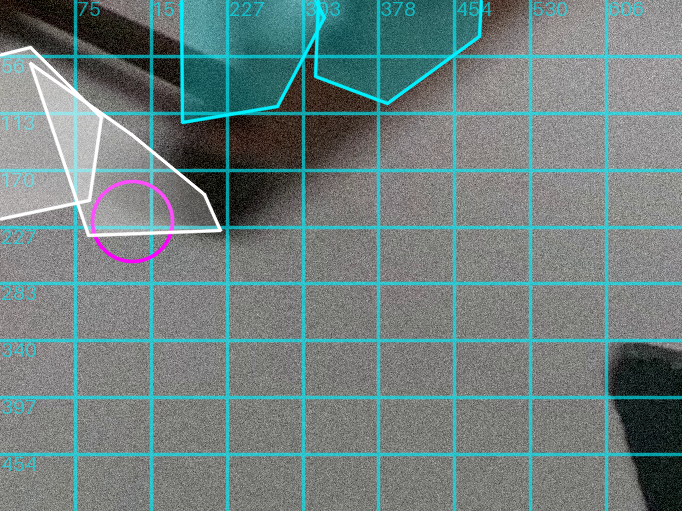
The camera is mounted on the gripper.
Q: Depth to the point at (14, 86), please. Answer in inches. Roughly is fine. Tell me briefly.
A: Roughly 9in from the viewpoint.
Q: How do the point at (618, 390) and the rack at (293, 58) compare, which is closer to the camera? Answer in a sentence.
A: The point at (618, 390) is in front.
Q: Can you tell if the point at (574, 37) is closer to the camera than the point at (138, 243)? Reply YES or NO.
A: NO
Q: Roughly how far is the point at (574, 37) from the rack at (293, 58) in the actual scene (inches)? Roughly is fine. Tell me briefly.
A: Best guess: 4in.
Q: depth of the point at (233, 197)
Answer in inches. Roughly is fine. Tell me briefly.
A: 8in.
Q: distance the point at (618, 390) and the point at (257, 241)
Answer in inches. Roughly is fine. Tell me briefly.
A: Around 4in.
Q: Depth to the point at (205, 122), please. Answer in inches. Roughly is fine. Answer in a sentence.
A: The depth is 8in.
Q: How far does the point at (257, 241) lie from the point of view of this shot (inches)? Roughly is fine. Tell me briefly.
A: Looks like 8in.
